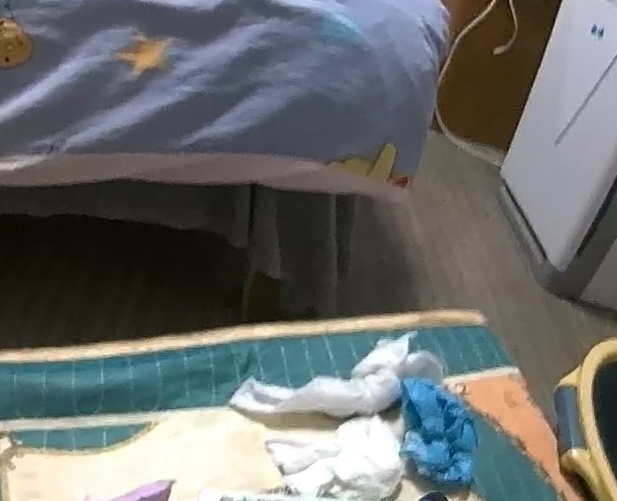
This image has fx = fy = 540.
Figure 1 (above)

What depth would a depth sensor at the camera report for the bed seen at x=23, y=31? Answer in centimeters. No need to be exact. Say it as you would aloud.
forty-six centimetres

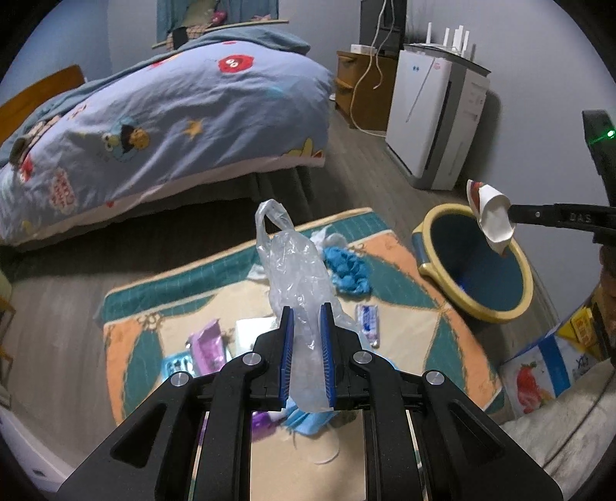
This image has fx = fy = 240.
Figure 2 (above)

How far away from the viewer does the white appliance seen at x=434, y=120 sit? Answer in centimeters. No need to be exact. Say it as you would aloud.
sixty-seven centimetres

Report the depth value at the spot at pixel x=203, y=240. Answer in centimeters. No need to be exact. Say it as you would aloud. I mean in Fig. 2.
sixty-eight centimetres

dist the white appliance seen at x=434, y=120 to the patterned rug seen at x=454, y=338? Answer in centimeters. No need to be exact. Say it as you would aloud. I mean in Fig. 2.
seventy-seven centimetres

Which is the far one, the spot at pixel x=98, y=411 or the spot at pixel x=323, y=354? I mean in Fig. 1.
the spot at pixel x=323, y=354

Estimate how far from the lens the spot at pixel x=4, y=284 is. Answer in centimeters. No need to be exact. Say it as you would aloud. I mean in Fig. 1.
sixty-eight centimetres

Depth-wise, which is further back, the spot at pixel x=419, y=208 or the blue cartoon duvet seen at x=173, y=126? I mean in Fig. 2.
the spot at pixel x=419, y=208

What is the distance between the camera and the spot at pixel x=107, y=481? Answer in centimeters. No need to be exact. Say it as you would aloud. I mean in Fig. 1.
twenty-eight centimetres

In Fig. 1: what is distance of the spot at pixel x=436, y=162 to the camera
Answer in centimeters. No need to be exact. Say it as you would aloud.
one hundred thirty-three centimetres

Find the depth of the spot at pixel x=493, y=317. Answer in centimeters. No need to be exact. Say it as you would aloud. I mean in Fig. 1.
eighty-nine centimetres

